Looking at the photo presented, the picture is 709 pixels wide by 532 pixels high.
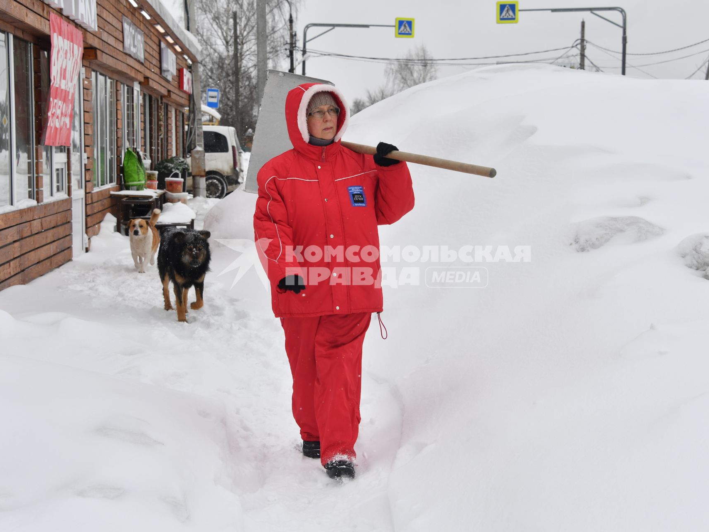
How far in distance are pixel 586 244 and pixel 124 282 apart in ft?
15.9

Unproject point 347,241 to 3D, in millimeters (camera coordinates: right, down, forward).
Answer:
(-31, -112, 2844)

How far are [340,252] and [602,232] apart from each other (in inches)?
69.9

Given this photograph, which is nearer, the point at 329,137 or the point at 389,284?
the point at 329,137

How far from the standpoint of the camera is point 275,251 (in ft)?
9.01

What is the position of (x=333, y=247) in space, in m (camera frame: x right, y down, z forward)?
(-0.10, -0.08, 2.82)

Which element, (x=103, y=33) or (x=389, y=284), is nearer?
(x=389, y=284)

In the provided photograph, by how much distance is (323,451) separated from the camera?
287 centimetres

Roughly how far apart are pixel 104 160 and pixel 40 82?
10.7 feet

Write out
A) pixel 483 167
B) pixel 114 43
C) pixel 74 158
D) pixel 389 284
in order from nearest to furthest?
pixel 483 167
pixel 389 284
pixel 74 158
pixel 114 43

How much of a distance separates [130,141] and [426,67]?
150 ft

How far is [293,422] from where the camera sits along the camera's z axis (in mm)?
3552

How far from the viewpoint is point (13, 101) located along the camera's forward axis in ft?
19.7

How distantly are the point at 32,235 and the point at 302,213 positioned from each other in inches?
179

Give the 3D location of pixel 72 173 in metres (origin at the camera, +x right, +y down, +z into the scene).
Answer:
(-3.46, -1.14, 7.67)

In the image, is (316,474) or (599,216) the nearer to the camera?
(316,474)

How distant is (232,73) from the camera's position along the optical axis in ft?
113

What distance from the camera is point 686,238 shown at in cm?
309

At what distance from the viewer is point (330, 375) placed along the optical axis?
2.91 metres

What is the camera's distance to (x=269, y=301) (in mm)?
5927

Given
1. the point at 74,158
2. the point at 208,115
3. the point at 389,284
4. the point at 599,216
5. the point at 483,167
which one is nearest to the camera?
the point at 483,167

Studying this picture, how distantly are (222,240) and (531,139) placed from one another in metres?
4.12

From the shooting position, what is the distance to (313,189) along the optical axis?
9.36 feet
